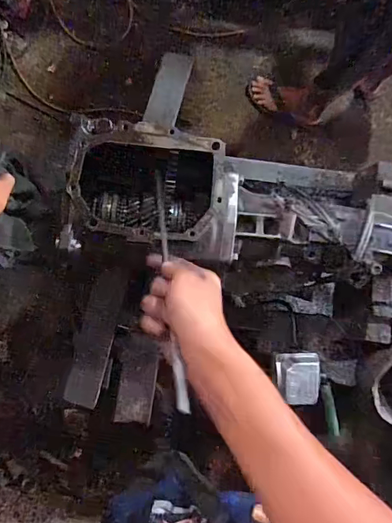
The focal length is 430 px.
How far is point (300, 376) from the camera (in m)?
0.69
